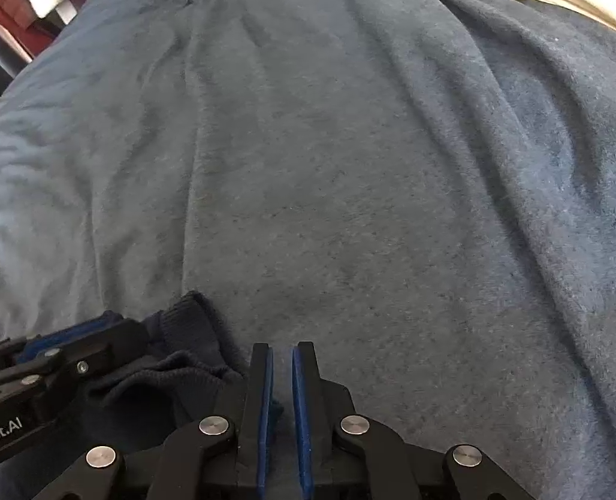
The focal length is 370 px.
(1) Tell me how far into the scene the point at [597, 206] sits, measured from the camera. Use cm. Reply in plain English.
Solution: From the lens, the point at [597, 206] is about 11.8 cm away.
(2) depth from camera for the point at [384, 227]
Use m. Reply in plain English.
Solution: The point at [384, 227] lies at roughly 0.169 m from the camera.
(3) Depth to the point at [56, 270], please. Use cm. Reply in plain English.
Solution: The distance from the camera to the point at [56, 270] is 25.5 cm.
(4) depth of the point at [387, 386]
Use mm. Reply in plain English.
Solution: Measured from the camera, the point at [387, 386] is 137 mm away.
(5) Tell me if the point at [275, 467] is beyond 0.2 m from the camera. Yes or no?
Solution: no
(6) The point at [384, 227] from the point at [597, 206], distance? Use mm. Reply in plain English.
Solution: A straight line from the point at [384, 227] to the point at [597, 206] would be 100 mm long.
